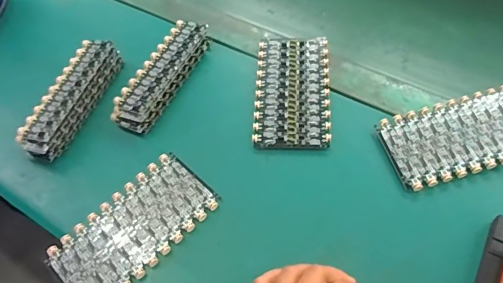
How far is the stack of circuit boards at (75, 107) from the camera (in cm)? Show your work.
Endpoints: (112, 43), (30, 155)
True size ≈ 16.9 cm
Size in pixels = √((112 − 30)² + (155 − 43)²) = 139 px
Focal length ≈ 430 px
Distance from the camera = focal length × true size / size in pixels = 430 × 16.9 / 139 = 52.3 cm
